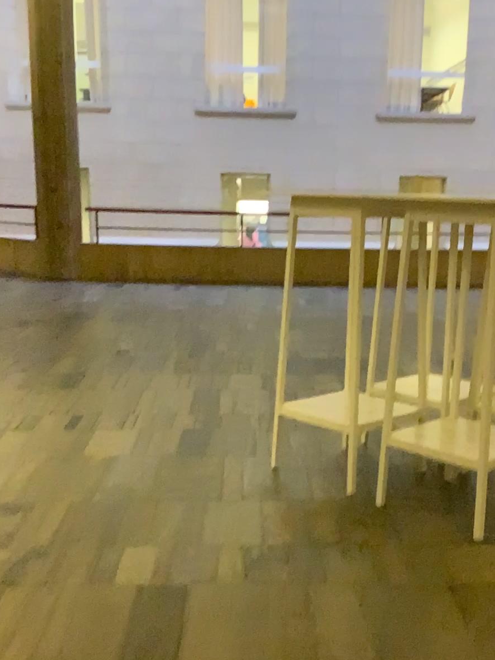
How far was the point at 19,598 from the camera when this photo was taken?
255cm

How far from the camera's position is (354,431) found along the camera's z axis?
12.1ft

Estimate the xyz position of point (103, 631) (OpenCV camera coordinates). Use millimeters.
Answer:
(-388, 810, 2350)

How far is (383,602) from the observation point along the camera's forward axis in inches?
98.9

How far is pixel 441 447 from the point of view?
3.44 m

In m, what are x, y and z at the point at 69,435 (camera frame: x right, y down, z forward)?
(-0.83, 0.49, 4.16)

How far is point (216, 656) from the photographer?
222cm

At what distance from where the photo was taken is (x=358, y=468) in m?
3.74

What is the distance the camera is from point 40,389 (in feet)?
16.4

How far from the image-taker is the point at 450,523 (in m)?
3.15

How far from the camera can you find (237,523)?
3.12m

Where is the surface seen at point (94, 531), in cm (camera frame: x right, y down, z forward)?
(-52, 69, 304)
